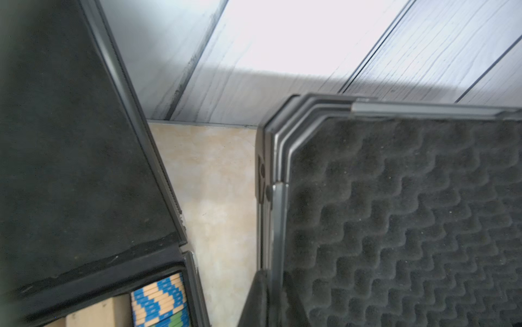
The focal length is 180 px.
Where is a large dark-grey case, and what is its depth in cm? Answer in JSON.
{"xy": [93, 240], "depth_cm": 14.6}
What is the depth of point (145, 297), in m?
0.144
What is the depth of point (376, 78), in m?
0.240
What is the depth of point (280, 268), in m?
0.077
